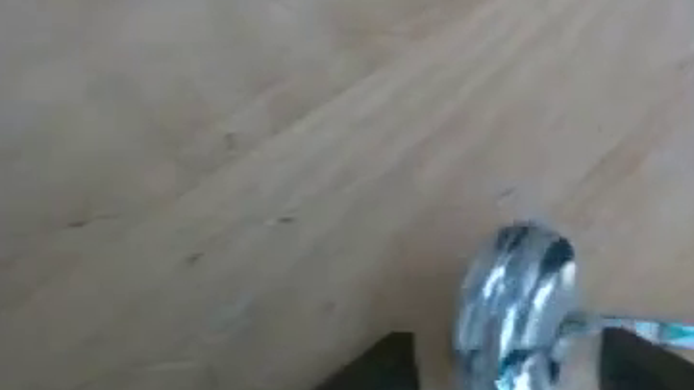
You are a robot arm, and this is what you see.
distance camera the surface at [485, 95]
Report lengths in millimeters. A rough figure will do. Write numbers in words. One hundred twenty-four millimetres.
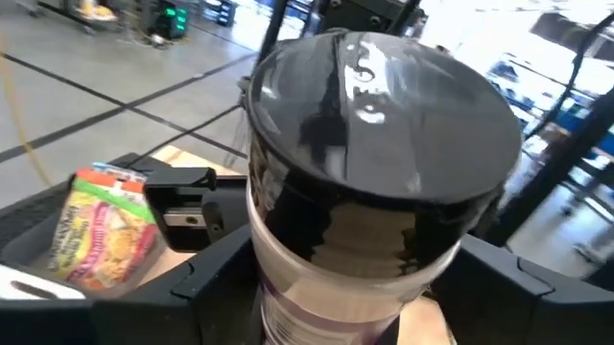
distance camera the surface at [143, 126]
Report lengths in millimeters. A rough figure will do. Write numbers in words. Two thousand three hundred seventy-six millimetres.
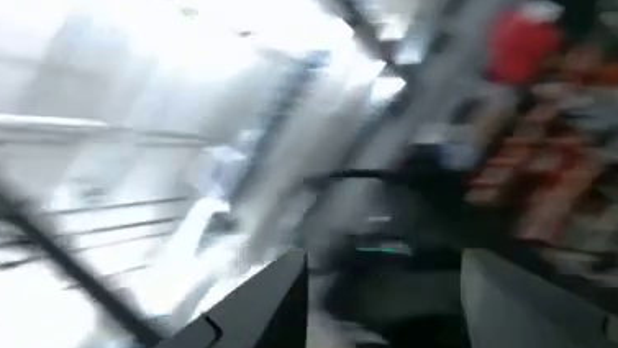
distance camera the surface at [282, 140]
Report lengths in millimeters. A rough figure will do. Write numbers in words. Four thousand seven hundred twenty millimetres.
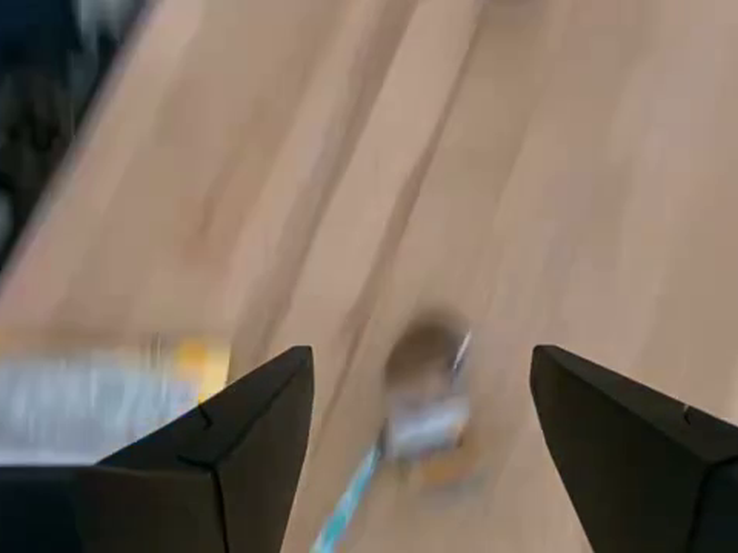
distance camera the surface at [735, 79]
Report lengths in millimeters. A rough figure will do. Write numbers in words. Two hundred eighty-nine millimetres.
